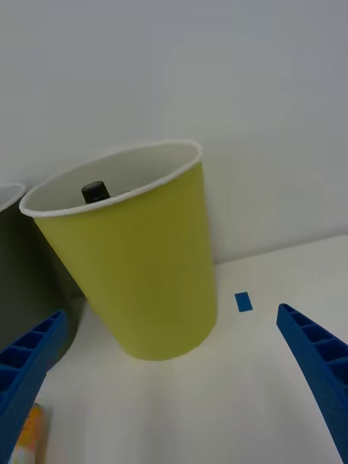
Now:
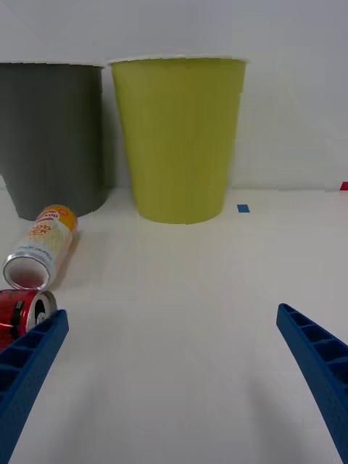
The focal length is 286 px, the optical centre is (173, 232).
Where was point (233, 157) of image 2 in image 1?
[215, 231]
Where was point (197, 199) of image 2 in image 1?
[184, 328]
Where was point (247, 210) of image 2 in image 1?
[248, 306]
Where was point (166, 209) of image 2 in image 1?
[149, 349]
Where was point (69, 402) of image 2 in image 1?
out of view
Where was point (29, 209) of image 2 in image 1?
out of view
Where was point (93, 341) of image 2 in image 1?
out of view
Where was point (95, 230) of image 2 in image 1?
[69, 398]
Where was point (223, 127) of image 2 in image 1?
[193, 245]
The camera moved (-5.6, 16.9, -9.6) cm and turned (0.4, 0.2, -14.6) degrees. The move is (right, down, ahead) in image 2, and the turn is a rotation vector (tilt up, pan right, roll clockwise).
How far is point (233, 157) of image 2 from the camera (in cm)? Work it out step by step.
In image 1: (215, 231)
Lens distortion: small
Without the rotation = (215, 231) rotated by (-0.4, -0.2, 14.6) degrees = (213, 243)
Shift in y = 243 - 157 = 86 px
Pixels from centre = 243 - 232 = 11 px
Depth = (focal length * move down - pixels from centre * move ahead) / shift = (286 * 16.9 - 11 * (-9.6)) / 86 = (4833.4 - (-105.6)) / 86 = 4939 / 86 = 57.4 cm
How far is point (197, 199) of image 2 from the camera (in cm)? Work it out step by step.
In image 1: (184, 328)
Lens distortion: small
Without the rotation = (184, 328) rotated by (-0.4, -0.2, 14.6) degrees = (158, 330)
Shift in y = 330 - 199 = 131 px
Pixels from centre = 330 - 232 = 98 px
Depth = (focal length * move down - pixels from centre * move ahead) / shift = (286 * 16.9 - 98 * (-9.6)) / 131 = (4833.4 - (-940.8)) / 131 = 5774.2 / 131 = 44.1 cm
